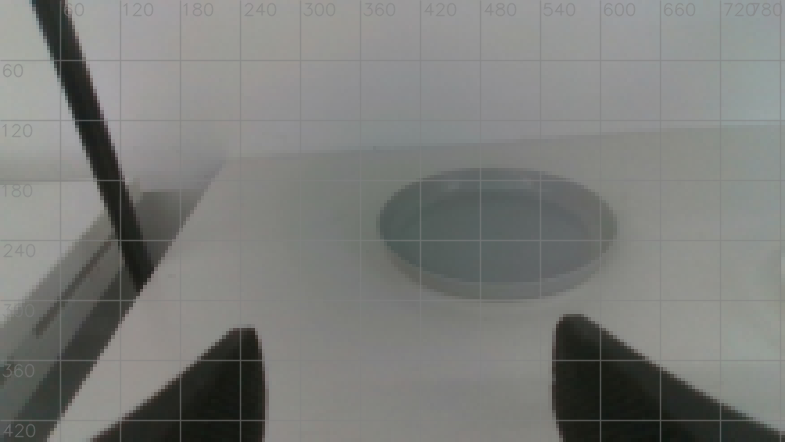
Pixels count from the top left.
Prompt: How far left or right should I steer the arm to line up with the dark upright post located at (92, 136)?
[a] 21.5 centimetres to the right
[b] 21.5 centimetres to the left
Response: b

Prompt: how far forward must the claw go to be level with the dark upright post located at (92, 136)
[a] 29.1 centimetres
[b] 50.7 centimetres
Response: a

